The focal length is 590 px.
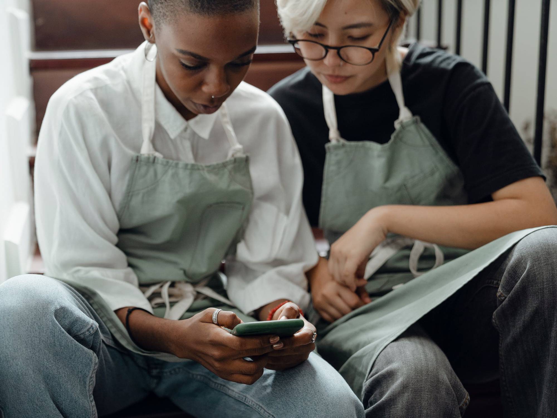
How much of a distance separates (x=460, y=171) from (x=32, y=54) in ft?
4.12

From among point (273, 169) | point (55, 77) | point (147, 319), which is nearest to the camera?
point (147, 319)

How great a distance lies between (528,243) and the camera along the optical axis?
0.97 m

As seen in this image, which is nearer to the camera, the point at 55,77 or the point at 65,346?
the point at 65,346

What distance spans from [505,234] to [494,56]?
1.47 m

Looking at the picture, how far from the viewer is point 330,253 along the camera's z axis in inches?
47.6

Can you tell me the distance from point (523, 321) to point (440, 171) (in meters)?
0.38

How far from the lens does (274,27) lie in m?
2.00

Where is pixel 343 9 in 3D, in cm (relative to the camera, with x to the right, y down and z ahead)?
(12, -37, 109)

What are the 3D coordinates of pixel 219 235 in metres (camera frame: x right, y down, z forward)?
(-0.11, 0.05, 1.14)

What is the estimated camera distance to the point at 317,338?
122 centimetres

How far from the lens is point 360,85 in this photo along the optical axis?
1.27m

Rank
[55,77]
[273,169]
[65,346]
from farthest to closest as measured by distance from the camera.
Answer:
1. [55,77]
2. [273,169]
3. [65,346]

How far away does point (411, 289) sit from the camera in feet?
3.67

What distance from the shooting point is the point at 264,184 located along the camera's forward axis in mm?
1188

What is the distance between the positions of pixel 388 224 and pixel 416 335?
22 cm

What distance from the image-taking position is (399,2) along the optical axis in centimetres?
113

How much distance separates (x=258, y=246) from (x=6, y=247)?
0.56m

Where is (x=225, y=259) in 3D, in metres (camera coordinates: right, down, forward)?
(-0.11, 0.11, 1.25)

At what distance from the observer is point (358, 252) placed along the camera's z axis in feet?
3.71

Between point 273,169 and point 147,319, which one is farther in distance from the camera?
point 273,169

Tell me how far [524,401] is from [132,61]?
0.92 metres

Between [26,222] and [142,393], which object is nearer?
[142,393]
